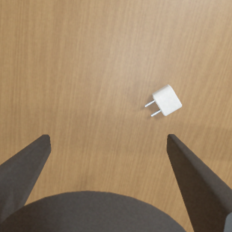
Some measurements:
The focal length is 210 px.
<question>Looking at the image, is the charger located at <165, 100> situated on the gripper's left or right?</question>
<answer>right</answer>
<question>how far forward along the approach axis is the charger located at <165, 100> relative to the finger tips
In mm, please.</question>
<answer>157 mm</answer>
